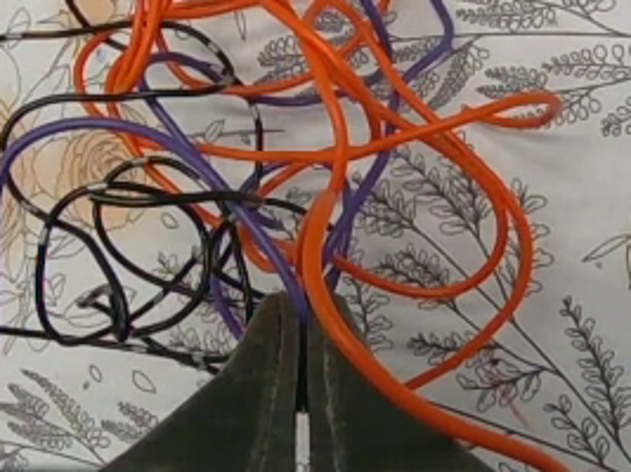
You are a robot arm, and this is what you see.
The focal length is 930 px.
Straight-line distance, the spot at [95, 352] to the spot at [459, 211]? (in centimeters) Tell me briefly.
The distance from the spot at [95, 352] to the spot at [459, 211] is 9cm.
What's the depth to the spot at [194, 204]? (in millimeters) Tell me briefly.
The z-distance from the camera to the spot at [194, 204] is 181mm.
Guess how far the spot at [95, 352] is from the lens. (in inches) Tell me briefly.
The range from the camera to the spot at [95, 352] is 8in.
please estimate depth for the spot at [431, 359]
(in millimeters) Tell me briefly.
The estimated depth of the spot at [431, 359] from the camera is 183mm.
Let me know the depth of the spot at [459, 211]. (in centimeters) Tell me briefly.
The spot at [459, 211] lies at roughly 18cm from the camera.
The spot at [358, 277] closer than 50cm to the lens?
yep
